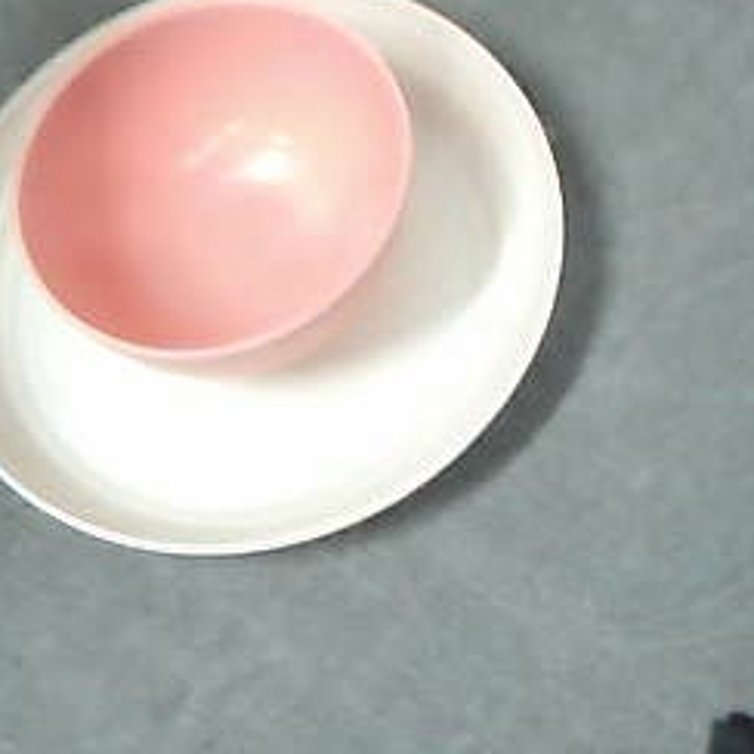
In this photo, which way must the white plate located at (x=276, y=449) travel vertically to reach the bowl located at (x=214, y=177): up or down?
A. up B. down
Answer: A
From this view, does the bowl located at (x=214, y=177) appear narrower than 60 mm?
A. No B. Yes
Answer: A
